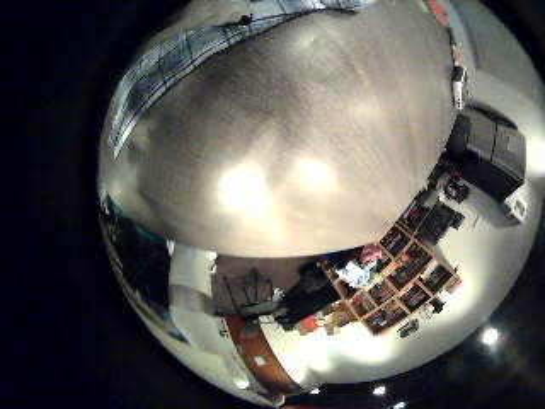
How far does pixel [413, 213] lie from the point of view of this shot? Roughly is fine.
1605 mm

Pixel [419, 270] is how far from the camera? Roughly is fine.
1262 mm

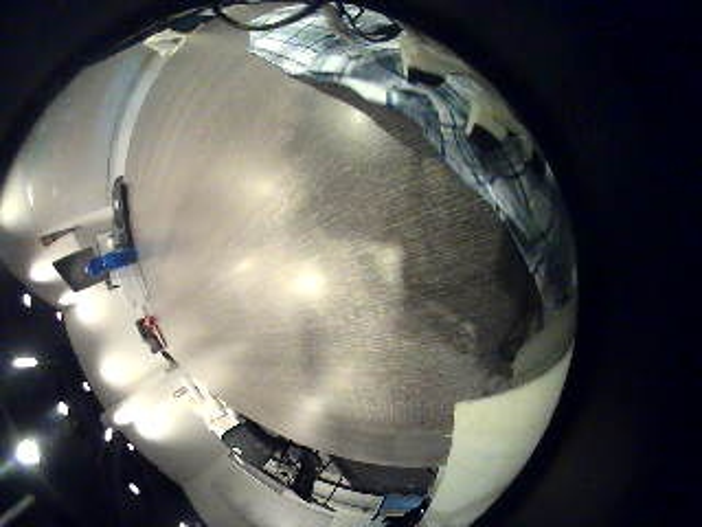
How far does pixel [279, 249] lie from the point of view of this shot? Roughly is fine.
112 mm

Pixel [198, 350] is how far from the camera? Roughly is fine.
332 mm

